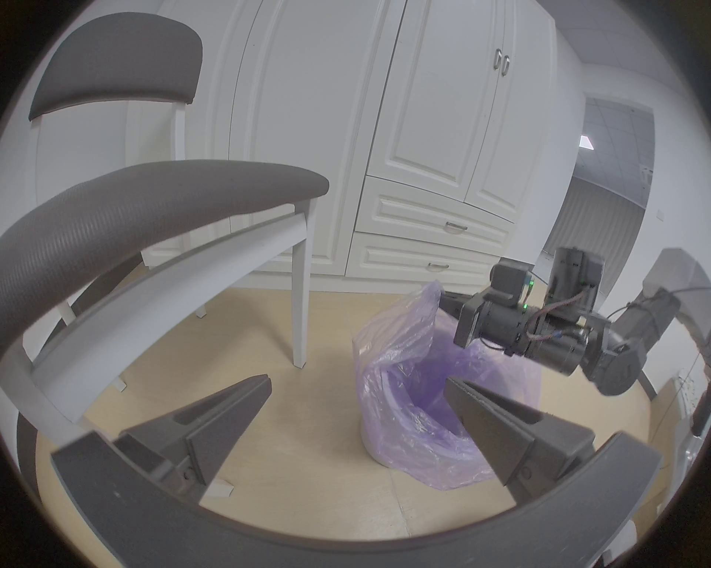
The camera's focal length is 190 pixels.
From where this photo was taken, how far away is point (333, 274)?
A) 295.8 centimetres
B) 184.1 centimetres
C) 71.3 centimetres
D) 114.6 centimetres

C)

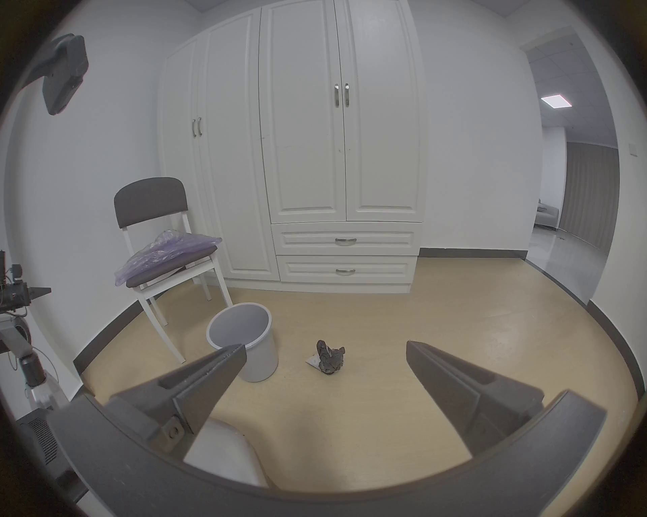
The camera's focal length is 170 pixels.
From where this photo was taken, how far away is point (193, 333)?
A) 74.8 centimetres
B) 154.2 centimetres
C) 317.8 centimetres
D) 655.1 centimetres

A)

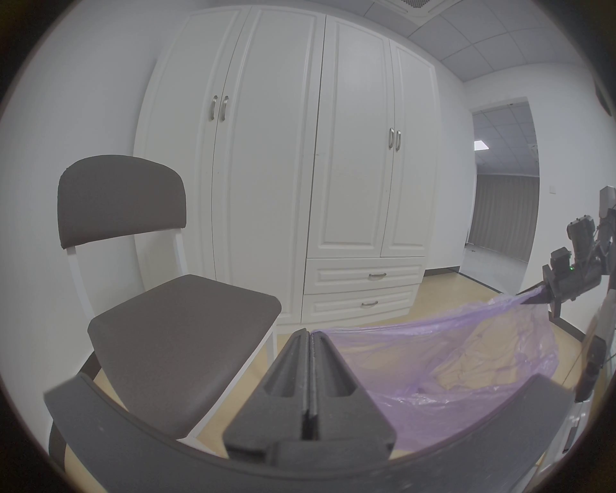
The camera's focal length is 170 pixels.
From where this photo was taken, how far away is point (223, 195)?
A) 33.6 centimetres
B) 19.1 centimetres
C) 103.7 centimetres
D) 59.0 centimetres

D)

